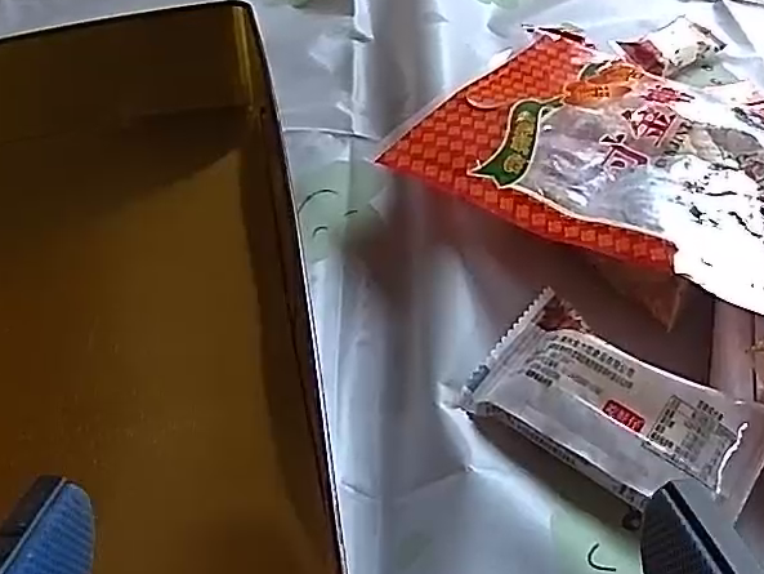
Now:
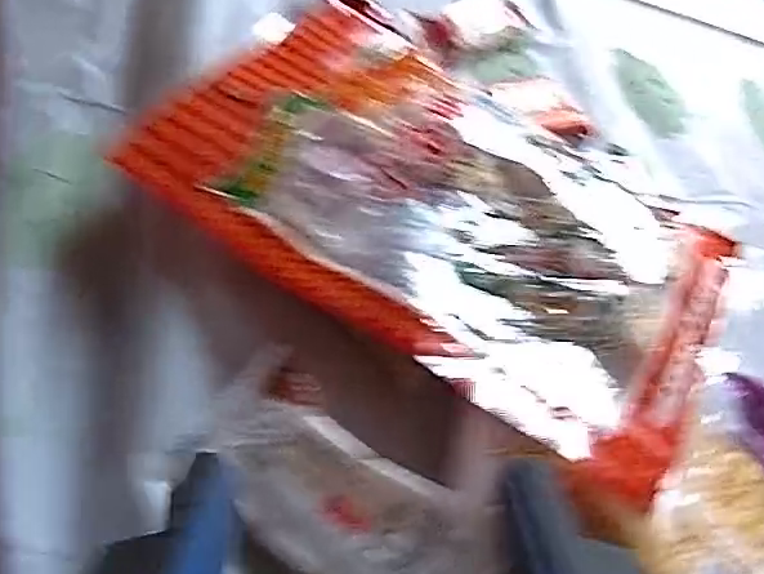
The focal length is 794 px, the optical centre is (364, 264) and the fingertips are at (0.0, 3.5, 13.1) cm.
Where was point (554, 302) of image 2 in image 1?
out of view
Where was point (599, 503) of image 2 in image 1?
out of view
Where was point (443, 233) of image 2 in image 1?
[678, 186]
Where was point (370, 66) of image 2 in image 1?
[590, 76]
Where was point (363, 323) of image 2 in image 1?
[623, 257]
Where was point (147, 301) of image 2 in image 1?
[427, 270]
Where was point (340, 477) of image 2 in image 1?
[616, 385]
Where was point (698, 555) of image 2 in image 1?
out of view
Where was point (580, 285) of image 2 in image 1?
out of view
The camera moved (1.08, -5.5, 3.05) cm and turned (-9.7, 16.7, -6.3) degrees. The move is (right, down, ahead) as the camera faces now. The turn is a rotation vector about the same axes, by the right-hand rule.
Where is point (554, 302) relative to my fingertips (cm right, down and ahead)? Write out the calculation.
Same point in image 1: out of view, so can't triangulate
Depth ≈ 23.0 cm
Right of the camera = (x - centre x) × depth / focal length = (554 - 364) × 23.0 / 794 = 5.5 cm
Down from the camera = (y - centre y) × depth / focal length = (302 - 264) × 23.0 / 794 = 1.1 cm
Offset = (right, down, depth) - fingertips = (5.5, 1.1, 23.0) - (0.0, 3.5, 13.1) = (5.5, -2.4, 9.9) cm
Would closing now pinch that exact spot? no
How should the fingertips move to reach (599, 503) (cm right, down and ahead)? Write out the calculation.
Same point in image 1: out of view, so can't triangulate
Depth ≈ 20.1 cm
Right of the camera ≈ 6.3 cm
Down from the camera ≈ 6.4 cm
Offset = (right, down, depth) - fingertips = (6.3, 6.4, 20.1) - (0.0, 3.5, 13.1) = (6.3, 2.9, 7.0) cm
Would closing now pinch that exact spot? no
